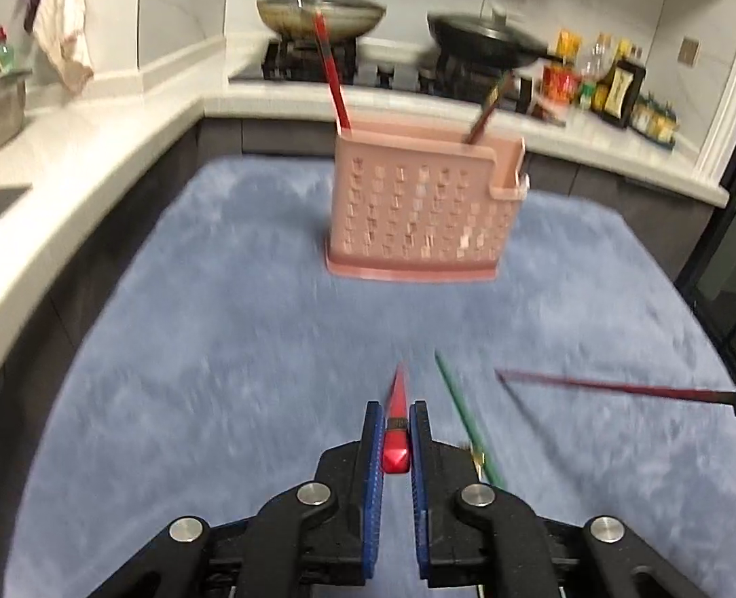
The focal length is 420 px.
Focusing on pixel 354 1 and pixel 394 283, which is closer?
pixel 394 283

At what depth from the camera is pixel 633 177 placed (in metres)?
0.81

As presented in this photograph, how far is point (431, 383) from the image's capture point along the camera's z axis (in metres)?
0.33

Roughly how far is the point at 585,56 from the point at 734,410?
141.1cm

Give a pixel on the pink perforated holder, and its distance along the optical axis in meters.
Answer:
[419, 203], 0.366 meters

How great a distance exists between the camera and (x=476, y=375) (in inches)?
13.43

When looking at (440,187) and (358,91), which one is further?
(358,91)

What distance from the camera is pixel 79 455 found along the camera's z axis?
23.8 centimetres

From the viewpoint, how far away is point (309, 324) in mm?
363

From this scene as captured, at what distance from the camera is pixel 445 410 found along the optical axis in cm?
31.2

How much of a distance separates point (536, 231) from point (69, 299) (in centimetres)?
59.1

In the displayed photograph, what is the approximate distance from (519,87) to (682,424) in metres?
0.93

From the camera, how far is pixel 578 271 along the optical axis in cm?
47.6

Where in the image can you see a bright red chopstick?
[397, 397]

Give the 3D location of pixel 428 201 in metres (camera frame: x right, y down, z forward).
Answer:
(0.054, -0.088, 0.368)

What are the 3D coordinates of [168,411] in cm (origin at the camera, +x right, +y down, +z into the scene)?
(-15.1, 8.3, 28.0)

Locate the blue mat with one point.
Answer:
(233, 380)

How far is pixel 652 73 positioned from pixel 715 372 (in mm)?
1287

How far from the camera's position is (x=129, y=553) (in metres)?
0.20

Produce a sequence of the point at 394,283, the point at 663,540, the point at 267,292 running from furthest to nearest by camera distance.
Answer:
the point at 394,283 → the point at 267,292 → the point at 663,540
